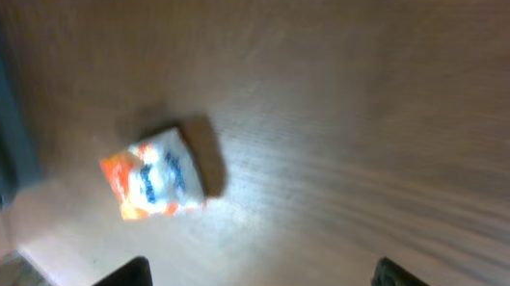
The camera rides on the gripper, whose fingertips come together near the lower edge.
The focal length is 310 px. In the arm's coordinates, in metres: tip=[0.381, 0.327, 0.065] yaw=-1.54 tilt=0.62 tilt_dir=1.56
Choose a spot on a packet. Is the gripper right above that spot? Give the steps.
Packet: at (152, 175)
Going straight down, the gripper lands at: (347, 186)
Gap right in the picture ≈ -0.110 m
Gap up in the picture ≈ -0.015 m, ignoring height (the point only appears above the landing spot because of the viewpoint)
Picture right, in the arm's axes = (cos(yaw), sin(yaw)) = (cos(-1.54), sin(-1.54)) = (0.031, -1.000)
Picture up, in the arm's axes = (-sin(yaw), cos(yaw)) = (1.000, 0.031)
Move = gap right × picture right + gap up × picture up = -0.110 × (0.031, -1.000) + (-0.015) × (1.000, 0.031) = (-0.018, 0.110) m
Goal = tip + move = (0.381, 0.327) + (-0.018, 0.110) = (0.363, 0.437) m
Length of the move = √((-0.018)² + 0.110²) = 0.111 m
Lined up (within 0.02 m)? 0.111 ≥ 0.02, so no
